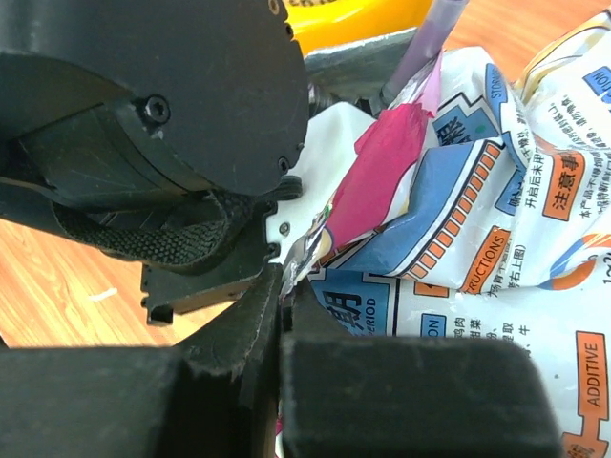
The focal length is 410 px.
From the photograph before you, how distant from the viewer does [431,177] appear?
0.145m

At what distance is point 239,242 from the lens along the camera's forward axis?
18.1cm

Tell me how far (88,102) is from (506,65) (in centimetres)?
29.3

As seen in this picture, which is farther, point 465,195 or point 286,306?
point 465,195

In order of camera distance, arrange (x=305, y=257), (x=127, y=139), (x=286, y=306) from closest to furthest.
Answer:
(x=127, y=139), (x=286, y=306), (x=305, y=257)

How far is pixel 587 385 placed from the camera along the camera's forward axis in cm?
14.0

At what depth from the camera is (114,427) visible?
0.030 m

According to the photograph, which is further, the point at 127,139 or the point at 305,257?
the point at 305,257

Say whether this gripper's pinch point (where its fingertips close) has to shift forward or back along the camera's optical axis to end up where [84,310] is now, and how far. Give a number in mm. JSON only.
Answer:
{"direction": "forward", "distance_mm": 219}

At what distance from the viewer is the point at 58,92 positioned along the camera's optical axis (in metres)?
0.072

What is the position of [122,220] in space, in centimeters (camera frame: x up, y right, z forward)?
(0.3, -6.0, 13.3)

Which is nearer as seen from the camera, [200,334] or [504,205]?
[200,334]

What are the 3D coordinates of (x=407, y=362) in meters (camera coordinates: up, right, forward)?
(-0.011, 0.008, 0.033)

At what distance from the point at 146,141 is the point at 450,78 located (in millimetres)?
116

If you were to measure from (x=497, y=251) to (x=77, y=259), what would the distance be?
0.368 meters

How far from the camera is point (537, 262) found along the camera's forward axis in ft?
0.465

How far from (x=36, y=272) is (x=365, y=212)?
0.383 metres

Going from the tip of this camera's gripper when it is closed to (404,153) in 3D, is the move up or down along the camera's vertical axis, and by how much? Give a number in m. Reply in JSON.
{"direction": "up", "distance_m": 0.044}

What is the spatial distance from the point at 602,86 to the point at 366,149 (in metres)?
0.085

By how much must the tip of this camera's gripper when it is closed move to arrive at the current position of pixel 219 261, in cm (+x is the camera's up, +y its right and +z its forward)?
(0.3, -3.0, 3.2)

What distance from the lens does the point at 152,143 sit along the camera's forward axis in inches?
3.26

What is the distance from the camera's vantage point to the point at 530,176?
135 mm

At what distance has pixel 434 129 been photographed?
154mm

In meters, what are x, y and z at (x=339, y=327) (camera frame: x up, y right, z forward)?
(-0.022, 0.007, 0.091)

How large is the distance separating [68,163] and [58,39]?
36 millimetres

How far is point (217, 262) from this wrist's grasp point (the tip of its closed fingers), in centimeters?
4.5

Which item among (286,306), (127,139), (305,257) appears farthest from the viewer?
(305,257)
